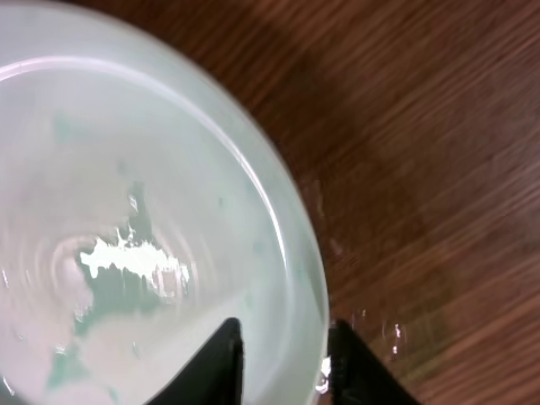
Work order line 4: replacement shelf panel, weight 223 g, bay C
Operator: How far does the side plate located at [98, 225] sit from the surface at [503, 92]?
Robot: 15 centimeters
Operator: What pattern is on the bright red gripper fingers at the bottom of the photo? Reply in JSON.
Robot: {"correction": "The gripper fingers are black, not bright red.", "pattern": "none visible"}
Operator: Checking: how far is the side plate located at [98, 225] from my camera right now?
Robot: 14 centimeters
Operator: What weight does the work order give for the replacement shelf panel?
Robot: The work order gives a weight of 223 g.
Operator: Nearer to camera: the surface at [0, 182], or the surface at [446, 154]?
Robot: the surface at [446, 154]
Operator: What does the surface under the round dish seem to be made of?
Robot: It seems to be made of wood, or something with a wood-grain finish.
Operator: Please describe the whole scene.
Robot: A pale, shiny round dish fills the left side of the view, with light reflecting off it. It rests on a brown surface with a streaky grain, and there are some wet-looking spots beside it. Two dark gripper fingers reach in from the bottom, one on each side of the dish's rim.
